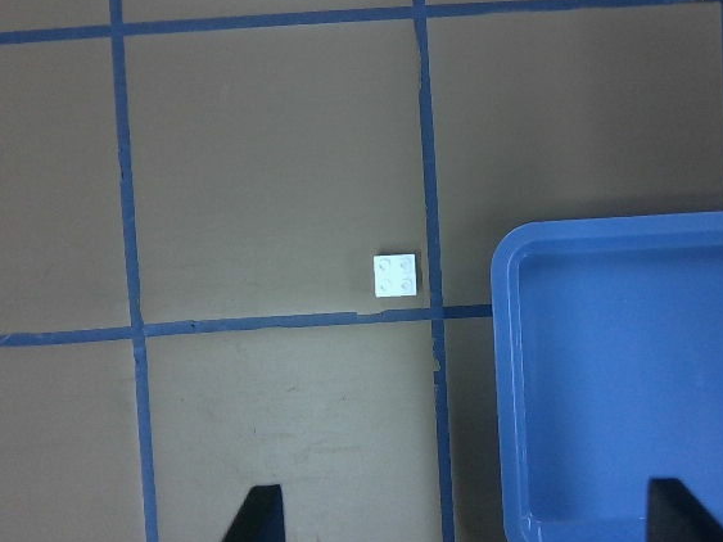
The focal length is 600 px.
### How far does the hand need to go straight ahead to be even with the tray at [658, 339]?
318mm more.

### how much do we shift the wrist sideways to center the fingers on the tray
180mm to the right or so.

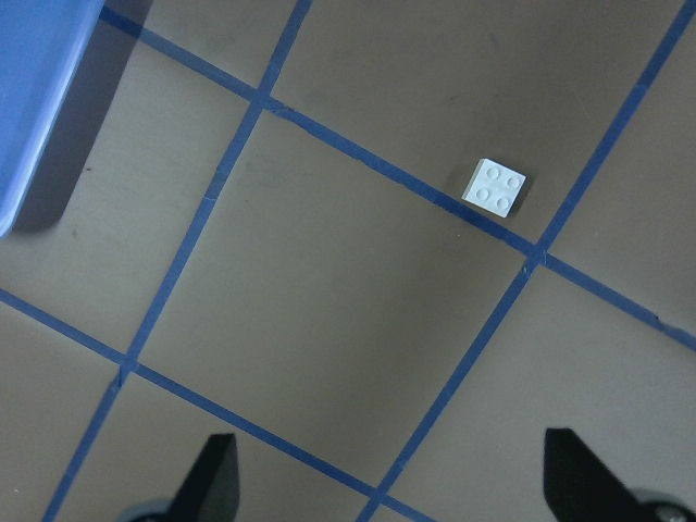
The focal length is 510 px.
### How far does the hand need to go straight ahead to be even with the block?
208mm more.

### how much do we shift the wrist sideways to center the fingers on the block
89mm to the right or so.

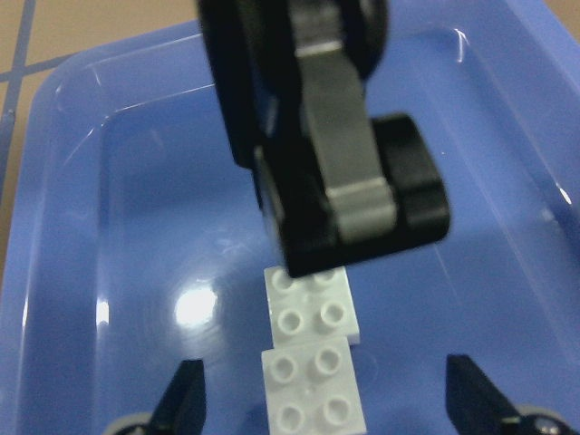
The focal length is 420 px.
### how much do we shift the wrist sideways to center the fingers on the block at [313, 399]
5mm to the left or so.

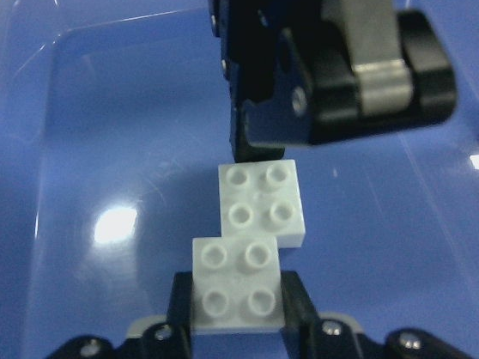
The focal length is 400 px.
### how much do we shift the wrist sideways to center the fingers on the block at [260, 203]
10mm to the right or so.

